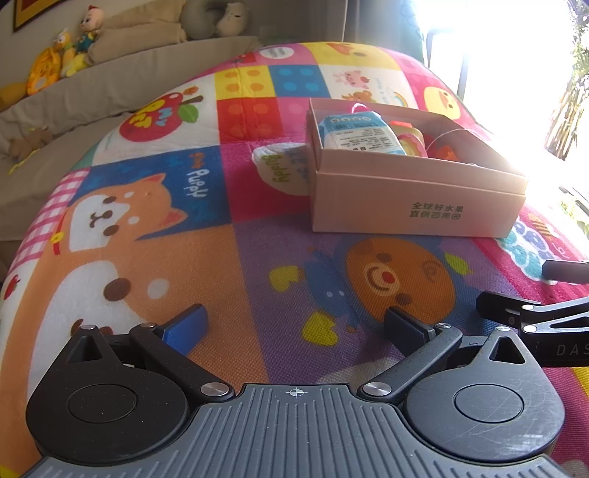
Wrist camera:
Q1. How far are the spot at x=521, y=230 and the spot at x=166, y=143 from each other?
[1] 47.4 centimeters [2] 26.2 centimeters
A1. 1

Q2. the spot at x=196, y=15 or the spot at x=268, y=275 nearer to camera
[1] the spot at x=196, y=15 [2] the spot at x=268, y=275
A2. 2

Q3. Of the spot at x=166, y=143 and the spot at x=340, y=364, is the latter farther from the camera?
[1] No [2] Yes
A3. 1

